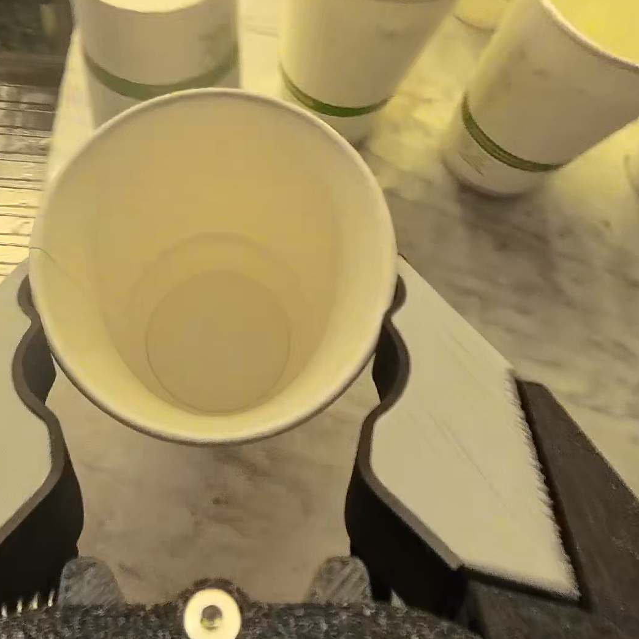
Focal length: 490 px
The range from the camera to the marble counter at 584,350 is 29.3 centimeters.
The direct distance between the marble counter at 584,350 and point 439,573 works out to 25.4 centimeters.
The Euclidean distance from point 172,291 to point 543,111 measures 18.6 centimeters.
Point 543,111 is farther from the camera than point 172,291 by 7.6 centimeters.
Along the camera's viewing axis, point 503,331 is 28.6 centimeters out.
